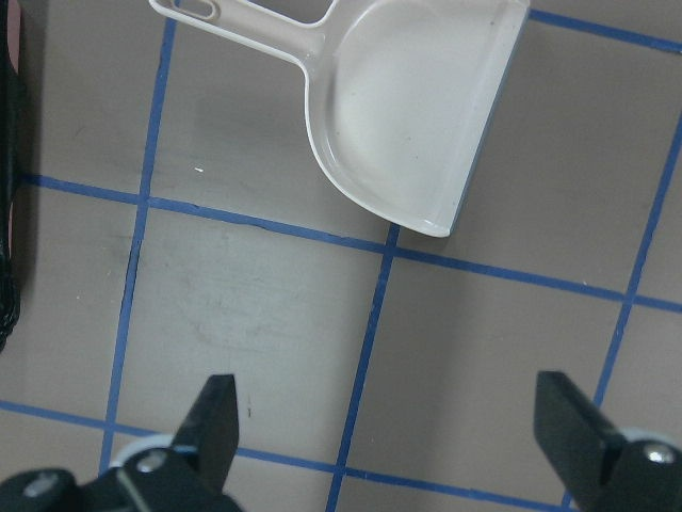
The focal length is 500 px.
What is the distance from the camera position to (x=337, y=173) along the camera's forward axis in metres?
0.448

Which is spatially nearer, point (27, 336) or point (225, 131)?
point (225, 131)

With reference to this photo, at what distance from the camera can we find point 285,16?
17.61 inches

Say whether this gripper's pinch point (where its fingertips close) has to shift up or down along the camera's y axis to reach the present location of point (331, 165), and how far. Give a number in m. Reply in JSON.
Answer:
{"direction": "up", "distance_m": 0.118}

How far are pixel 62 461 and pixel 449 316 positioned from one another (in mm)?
425

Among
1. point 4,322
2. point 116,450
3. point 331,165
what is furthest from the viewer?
point 116,450

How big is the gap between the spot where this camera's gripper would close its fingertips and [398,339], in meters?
0.338

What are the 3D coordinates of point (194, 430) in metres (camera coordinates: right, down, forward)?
(-0.034, 0.039, 0.110)

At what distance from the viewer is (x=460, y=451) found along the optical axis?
0.510 metres

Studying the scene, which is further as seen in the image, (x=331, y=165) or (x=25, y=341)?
(x=25, y=341)

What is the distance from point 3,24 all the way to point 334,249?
0.349 m

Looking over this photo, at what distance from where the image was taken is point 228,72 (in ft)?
1.494

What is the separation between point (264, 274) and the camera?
48.3 centimetres

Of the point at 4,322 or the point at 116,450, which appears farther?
the point at 116,450

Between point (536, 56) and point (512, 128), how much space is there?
6.7 cm

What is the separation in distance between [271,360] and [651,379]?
1.250 ft

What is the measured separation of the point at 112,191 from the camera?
47.2cm

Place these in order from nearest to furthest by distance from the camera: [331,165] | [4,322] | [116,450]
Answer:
1. [331,165]
2. [4,322]
3. [116,450]

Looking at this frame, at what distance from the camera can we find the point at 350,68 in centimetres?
45.3

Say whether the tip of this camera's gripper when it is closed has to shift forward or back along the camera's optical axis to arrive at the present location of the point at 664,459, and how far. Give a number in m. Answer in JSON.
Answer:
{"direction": "back", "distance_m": 0.066}

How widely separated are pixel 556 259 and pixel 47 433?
541mm

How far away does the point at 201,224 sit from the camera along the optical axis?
0.476 meters

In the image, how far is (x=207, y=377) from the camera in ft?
1.646

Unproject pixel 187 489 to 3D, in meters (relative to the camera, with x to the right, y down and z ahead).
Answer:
(-0.028, 0.040, 0.086)

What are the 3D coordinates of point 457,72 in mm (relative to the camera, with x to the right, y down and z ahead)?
(98, -165, 451)

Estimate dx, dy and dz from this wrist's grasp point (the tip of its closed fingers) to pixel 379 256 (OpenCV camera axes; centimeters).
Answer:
(1.8, -3.7, 32.1)

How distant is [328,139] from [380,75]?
0.074m
